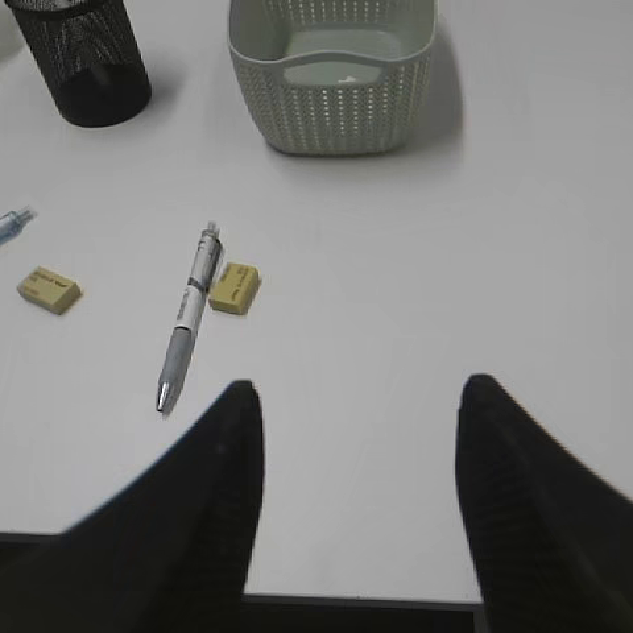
Query: To back off from the pen at pixel (186, 318), should the gripper head left or right in the camera's view? Answer in JSON.
Result: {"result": "right"}
Query: If the image centre were the origin and the x-axis pointed left, would the pen at pixel (186, 318)'s x value be negative or positive? Answer in JSON.
Result: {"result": "positive"}
